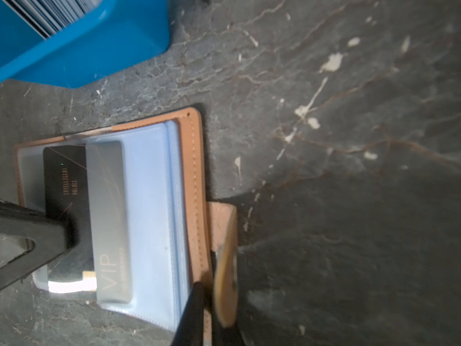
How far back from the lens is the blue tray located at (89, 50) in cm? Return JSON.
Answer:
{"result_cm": 8.5}
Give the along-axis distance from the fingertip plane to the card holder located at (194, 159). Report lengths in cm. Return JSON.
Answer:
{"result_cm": 2.3}
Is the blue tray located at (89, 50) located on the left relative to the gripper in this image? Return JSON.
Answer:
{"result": true}
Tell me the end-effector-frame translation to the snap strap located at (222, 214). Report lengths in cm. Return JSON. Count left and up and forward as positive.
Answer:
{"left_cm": -0.7, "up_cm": 3.3, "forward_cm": 1.1}
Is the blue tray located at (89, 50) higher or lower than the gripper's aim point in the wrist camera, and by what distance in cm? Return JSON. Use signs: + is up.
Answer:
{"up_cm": 9.4}
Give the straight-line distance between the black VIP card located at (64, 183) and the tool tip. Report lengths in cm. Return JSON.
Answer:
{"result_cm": 10.3}
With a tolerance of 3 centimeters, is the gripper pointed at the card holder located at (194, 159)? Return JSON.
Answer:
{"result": false}
